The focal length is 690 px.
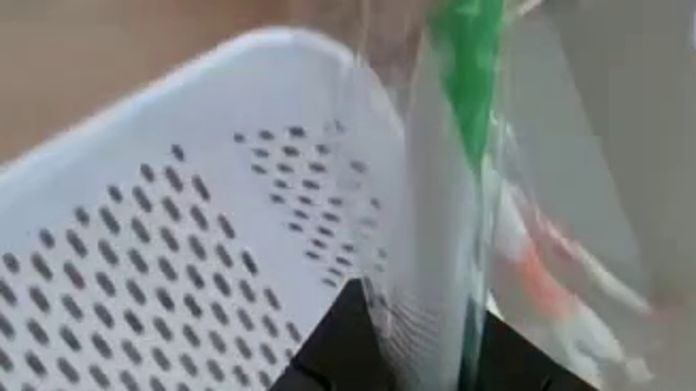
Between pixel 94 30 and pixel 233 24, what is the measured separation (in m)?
0.042

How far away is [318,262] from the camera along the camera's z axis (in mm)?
213

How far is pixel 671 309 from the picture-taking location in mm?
307

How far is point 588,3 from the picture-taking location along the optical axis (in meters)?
0.261

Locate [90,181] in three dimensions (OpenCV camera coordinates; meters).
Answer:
(-0.070, -0.004, 0.185)

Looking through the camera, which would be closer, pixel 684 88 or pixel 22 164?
pixel 22 164

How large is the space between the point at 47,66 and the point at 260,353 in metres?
0.104

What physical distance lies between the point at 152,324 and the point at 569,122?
7.20 inches

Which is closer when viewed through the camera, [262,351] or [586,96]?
[262,351]

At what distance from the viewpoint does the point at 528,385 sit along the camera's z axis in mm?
71

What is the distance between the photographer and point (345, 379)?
7.2 centimetres

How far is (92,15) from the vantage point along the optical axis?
192mm

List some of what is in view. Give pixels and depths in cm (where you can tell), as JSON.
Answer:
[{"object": "white perforated basket", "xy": [84, 307], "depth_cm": 18.9}, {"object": "green toothbrush", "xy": [462, 75]}]

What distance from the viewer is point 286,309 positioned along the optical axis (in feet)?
0.697

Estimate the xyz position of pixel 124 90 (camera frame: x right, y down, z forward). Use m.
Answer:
(-0.065, -0.031, 0.198)

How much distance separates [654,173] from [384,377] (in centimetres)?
24.4

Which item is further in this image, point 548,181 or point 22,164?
point 548,181

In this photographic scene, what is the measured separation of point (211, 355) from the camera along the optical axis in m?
0.205
